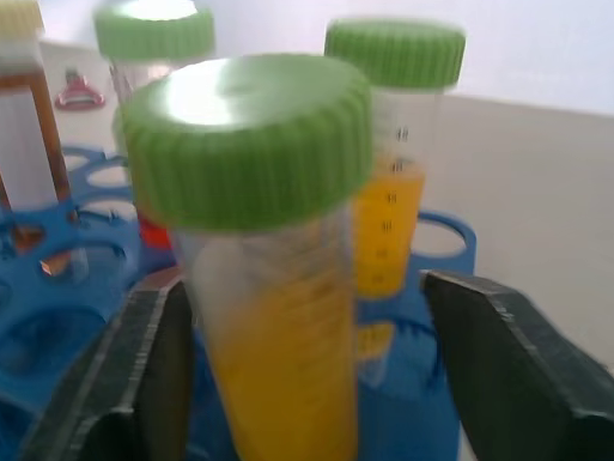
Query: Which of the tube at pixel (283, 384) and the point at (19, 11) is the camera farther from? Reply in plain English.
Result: The point at (19, 11) is deeper.
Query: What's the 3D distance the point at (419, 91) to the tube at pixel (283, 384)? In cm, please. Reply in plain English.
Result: Straight line: 7.6 centimetres.
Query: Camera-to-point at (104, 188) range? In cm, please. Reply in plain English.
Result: Roughly 20.8 centimetres from the viewpoint.
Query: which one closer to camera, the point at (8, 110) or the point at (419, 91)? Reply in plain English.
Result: Looks like the point at (419, 91).
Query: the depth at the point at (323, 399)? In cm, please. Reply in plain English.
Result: The camera is 8.8 centimetres from the point at (323, 399).
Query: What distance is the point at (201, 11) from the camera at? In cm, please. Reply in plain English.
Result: Roughly 13.6 centimetres.
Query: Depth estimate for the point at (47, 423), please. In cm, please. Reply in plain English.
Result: 5.6 centimetres or so.
